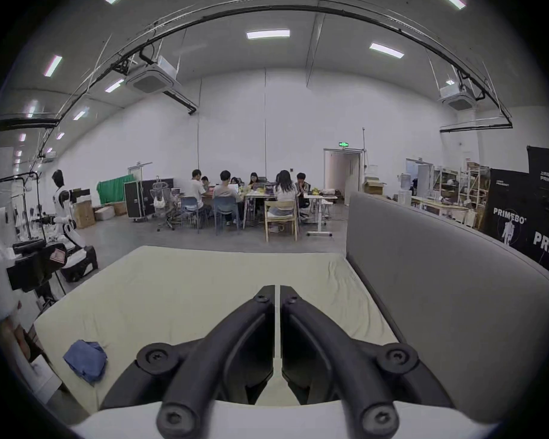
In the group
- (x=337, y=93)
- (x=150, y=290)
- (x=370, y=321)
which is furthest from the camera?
(x=337, y=93)

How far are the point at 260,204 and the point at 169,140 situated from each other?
476.6 cm

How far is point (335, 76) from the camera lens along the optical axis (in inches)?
182.96

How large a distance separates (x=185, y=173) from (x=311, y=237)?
17.650ft

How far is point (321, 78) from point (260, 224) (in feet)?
18.86

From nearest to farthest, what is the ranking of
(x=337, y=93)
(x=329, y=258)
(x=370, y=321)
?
(x=370, y=321) → (x=329, y=258) → (x=337, y=93)

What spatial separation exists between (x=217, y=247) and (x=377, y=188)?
5.32 meters

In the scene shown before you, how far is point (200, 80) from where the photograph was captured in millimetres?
4881

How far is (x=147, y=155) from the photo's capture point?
5.68m

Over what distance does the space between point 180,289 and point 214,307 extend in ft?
0.91

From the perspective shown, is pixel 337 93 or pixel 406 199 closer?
pixel 406 199

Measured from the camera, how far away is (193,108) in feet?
16.09

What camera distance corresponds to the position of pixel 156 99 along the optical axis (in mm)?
5050

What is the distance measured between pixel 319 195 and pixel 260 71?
548.2 centimetres

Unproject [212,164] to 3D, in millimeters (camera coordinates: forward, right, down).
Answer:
(5727, -2251, -1969)

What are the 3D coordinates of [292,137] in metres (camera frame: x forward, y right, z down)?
(5.385, 0.599, -2.806)

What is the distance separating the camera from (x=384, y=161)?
5364 mm

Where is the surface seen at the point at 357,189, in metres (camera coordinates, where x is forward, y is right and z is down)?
(5.901, 3.123, -1.129)

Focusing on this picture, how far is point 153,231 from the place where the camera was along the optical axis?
3.50 m

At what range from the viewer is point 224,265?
1.17 meters

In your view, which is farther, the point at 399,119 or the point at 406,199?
the point at 399,119

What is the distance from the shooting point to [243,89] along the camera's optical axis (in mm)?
4985

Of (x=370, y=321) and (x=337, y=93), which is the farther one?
(x=337, y=93)
